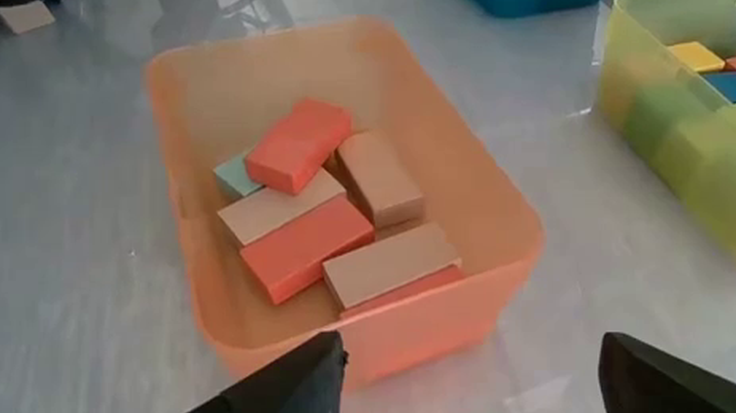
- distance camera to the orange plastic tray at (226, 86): 10.7 in.
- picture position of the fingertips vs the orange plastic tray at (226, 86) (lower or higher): Lower.
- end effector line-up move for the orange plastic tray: Left: 4.4 in; up: 2.1 in.
